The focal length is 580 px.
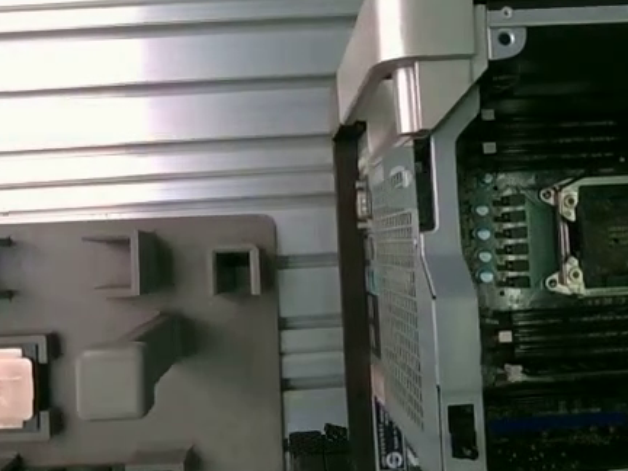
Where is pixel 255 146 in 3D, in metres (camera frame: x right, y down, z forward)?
(-0.039, -0.059, 0.380)

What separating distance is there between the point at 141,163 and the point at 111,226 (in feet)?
0.149

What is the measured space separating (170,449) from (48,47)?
0.276m

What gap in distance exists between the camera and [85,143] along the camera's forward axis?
372mm

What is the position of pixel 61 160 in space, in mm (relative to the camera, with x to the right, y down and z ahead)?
(-166, -49, 371)

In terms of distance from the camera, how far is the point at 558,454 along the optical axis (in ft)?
1.041

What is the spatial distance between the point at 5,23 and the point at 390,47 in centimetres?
28.8

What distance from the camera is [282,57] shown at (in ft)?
1.254

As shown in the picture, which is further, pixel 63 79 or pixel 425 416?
pixel 63 79

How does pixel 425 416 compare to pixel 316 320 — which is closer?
pixel 425 416

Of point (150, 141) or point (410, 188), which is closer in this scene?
point (410, 188)

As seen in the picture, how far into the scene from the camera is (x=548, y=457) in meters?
0.316

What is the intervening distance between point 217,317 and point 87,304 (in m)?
0.083

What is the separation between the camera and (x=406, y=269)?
0.254 meters

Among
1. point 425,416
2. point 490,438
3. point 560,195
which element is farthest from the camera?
point 560,195

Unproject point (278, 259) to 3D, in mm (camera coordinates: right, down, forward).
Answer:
(-24, 16, 379)

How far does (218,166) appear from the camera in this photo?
378 mm

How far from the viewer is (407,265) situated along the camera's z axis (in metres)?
0.251

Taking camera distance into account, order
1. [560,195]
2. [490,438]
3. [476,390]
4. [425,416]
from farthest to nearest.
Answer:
[560,195] → [490,438] → [425,416] → [476,390]

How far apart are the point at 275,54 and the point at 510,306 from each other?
22.3cm

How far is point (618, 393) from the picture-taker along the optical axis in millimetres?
373

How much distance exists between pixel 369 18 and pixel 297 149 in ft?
0.531

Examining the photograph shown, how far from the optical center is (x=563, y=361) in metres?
0.368
